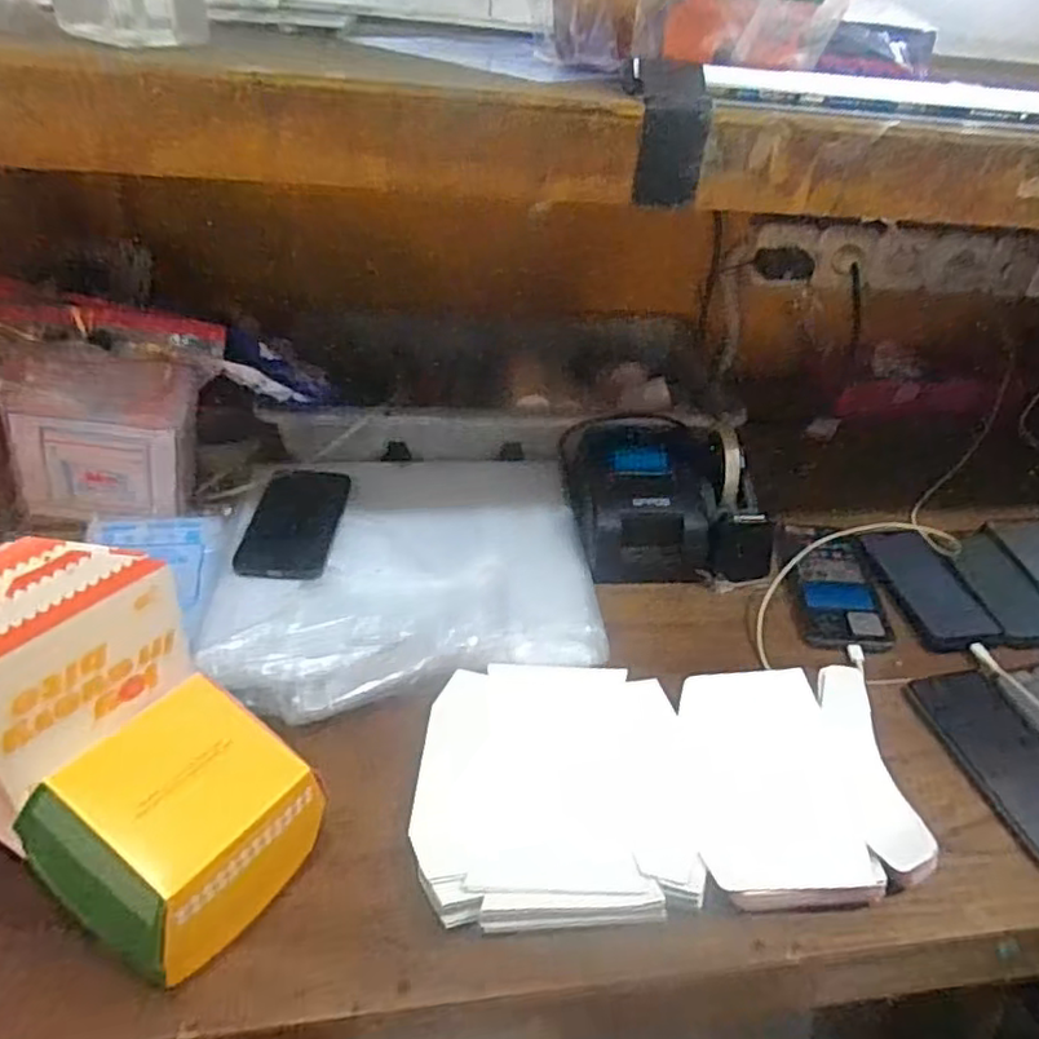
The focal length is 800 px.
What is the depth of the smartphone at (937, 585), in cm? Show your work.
Edges: (874, 533), (964, 650)
True size across the view ≈ 14.2 cm
Size in the image = √((964 − 874)² + (650 − 533)²) = 148 px
Distance from the camera = focal length × true size / size in the image = 800 × 14.2 / 148 = 76.8 cm
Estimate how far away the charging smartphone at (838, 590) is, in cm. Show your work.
Edges: (808, 529), (842, 650)
True size across the view ≈ 12.1 cm
Size in the image = √((842 − 808)² + (650 − 529)²) = 126 px
Distance from the camera = focal length × true size / size in the image = 800 × 12.1 / 126 = 76.8 cm
